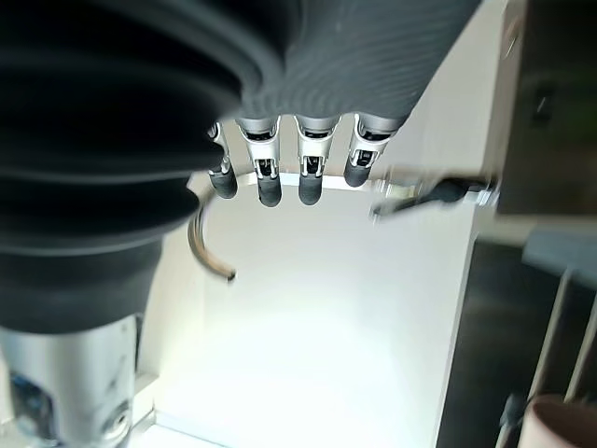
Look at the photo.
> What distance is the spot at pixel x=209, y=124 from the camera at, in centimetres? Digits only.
6.6
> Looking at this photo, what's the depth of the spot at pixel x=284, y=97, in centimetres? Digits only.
8.8
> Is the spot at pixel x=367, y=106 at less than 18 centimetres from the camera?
yes
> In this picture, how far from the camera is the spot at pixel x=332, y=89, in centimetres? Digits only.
8.6
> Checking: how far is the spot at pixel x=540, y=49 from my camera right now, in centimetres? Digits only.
36.5
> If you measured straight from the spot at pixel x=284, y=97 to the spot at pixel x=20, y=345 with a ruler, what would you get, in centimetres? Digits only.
8.7
